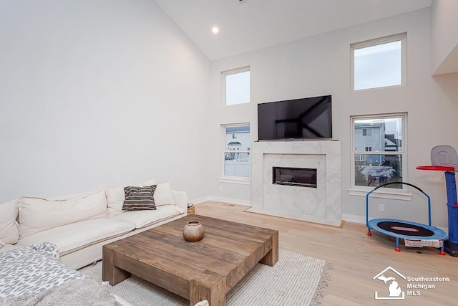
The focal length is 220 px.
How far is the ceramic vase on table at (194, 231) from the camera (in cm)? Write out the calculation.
Endpoints: (182, 231), (204, 231)
True size: about 21.6 cm
Size in the image = 204 - 182 = 22 px
Distance from the camera = focal length * true size / size in the image = 220 * 21.6 / 22 = 216.0 cm
